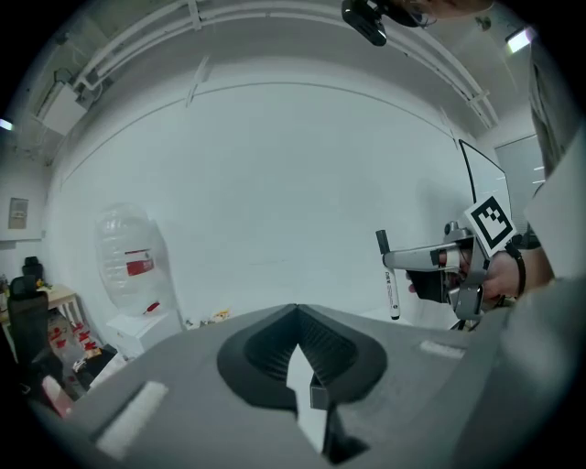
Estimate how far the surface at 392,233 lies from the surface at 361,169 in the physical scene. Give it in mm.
375 millimeters
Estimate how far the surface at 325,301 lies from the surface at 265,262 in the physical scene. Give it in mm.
344 millimeters
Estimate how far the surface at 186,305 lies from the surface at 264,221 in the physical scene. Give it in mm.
587 millimeters
